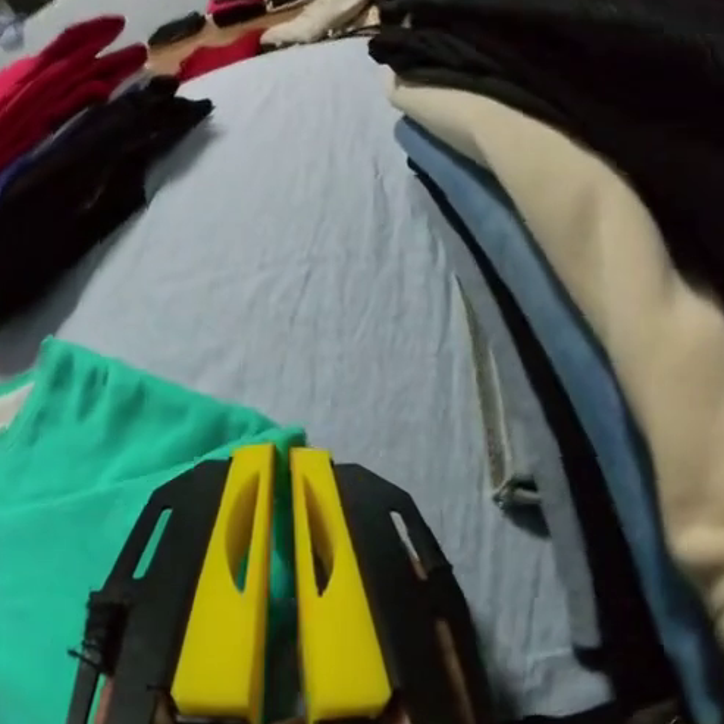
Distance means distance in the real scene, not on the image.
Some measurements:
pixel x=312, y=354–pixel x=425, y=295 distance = 7.4 centimetres
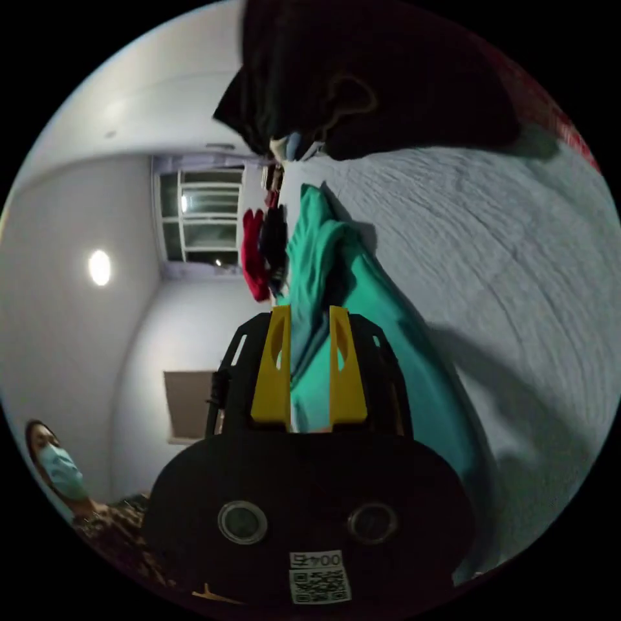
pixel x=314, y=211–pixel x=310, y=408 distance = 45.3 centimetres
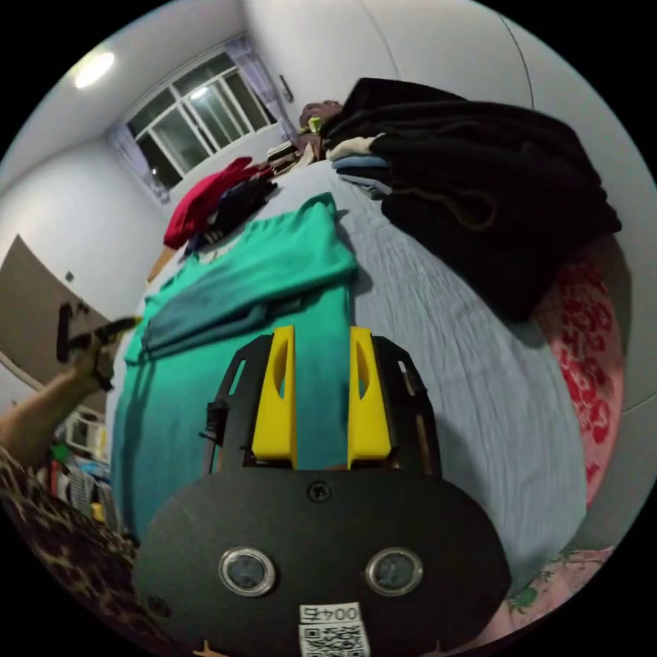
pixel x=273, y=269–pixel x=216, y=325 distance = 12.5 centimetres
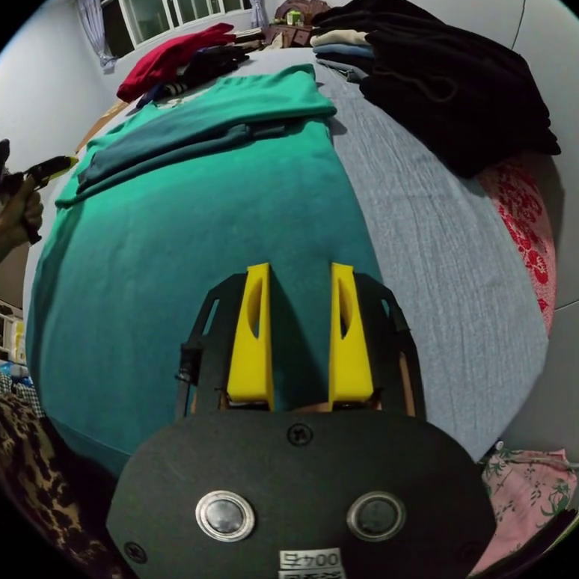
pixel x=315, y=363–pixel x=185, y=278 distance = 13.5 centimetres
